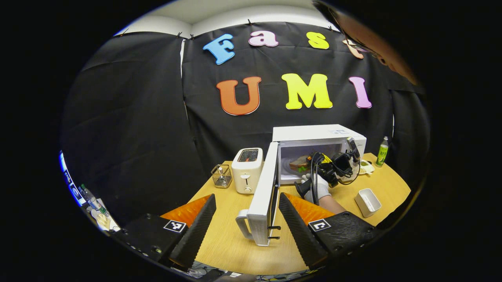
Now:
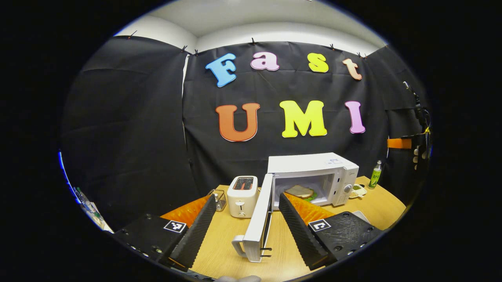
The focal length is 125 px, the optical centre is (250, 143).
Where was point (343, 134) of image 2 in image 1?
[349, 108]
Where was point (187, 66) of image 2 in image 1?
[184, 49]
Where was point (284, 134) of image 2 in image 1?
[288, 106]
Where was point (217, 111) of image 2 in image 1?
[217, 86]
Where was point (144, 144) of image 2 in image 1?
[146, 127]
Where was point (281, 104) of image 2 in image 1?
[283, 77]
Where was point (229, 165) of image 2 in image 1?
[233, 140]
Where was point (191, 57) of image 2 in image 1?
[187, 41]
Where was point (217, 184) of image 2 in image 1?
[223, 160]
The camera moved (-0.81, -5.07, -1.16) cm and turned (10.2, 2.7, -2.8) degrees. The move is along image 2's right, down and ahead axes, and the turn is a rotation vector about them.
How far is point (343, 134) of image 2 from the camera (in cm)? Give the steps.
Match in image 1: (349, 108)
Lens distortion: too large to triangulate
Estimated depth: about 72.2 cm
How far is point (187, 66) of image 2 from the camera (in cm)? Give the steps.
Match in image 1: (184, 49)
Lens distortion: too large to triangulate
Estimated depth: about 76.0 cm
